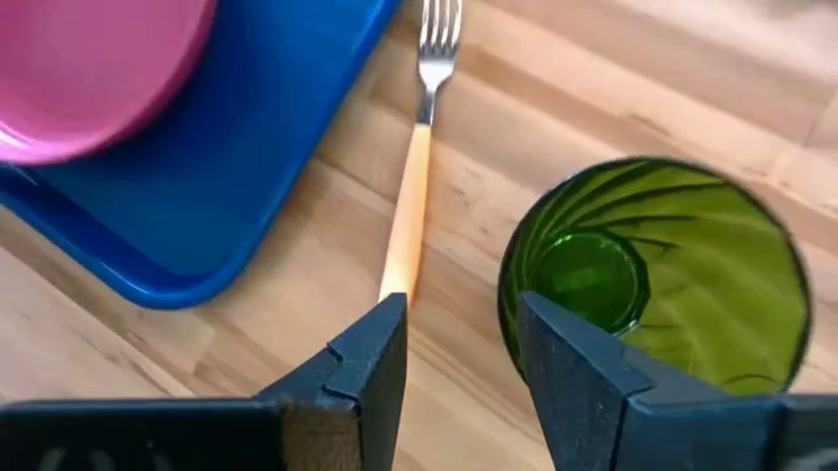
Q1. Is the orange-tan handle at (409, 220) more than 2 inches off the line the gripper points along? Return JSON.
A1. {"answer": false}

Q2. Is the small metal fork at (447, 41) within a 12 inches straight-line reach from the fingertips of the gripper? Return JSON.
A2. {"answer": true}

